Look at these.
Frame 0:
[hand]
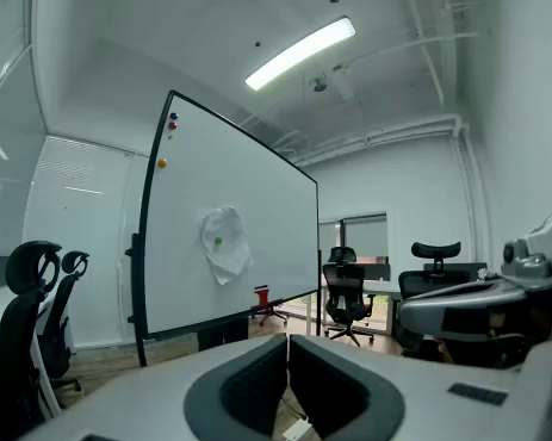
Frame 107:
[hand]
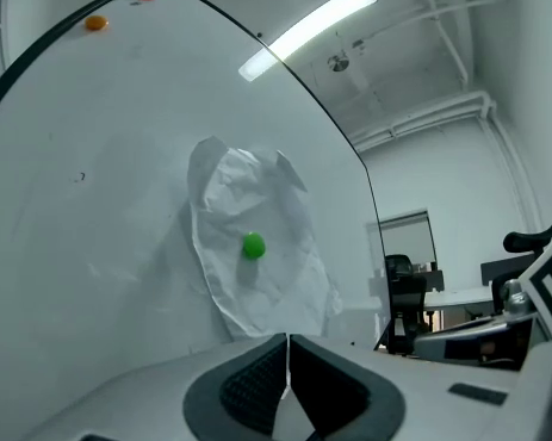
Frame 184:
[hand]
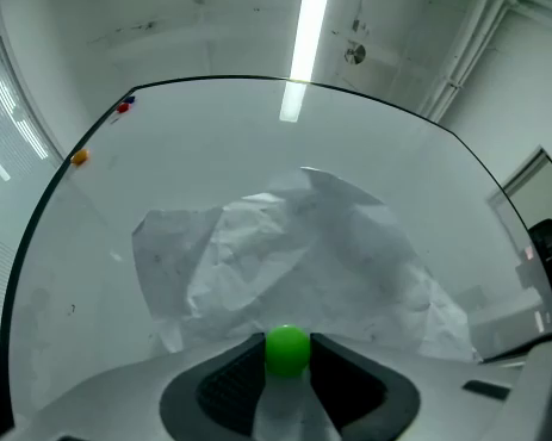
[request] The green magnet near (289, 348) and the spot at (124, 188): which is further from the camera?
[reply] The spot at (124, 188)
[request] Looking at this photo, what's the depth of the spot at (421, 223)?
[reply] 6.9 inches
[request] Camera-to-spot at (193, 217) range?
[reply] 5.6 inches
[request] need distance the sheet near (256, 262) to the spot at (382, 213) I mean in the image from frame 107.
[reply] 100.8 inches
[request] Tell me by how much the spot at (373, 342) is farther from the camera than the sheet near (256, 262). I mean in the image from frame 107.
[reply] 10.2 inches
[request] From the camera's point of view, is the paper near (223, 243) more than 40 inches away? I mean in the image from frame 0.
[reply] No
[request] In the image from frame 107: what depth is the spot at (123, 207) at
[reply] 4.6 inches
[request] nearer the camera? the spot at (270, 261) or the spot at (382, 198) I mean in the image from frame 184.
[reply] The spot at (270, 261)
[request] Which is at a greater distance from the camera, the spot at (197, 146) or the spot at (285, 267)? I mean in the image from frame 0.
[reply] The spot at (285, 267)
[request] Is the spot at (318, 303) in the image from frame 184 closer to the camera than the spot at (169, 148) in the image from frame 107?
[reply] Yes
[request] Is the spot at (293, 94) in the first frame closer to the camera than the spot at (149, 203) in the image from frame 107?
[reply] No
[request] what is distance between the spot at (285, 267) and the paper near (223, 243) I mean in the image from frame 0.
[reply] 17.3 inches
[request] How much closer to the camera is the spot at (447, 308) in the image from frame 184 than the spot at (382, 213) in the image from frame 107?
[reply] 85.2 inches
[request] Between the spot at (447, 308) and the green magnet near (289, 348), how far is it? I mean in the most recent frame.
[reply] 6.1 inches
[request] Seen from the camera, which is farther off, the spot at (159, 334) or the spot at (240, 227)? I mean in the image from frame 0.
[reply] The spot at (240, 227)
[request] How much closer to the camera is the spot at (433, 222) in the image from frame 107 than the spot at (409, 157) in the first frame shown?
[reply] 20.4 inches
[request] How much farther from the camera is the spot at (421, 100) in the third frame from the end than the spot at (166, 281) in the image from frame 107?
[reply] 73.4 inches
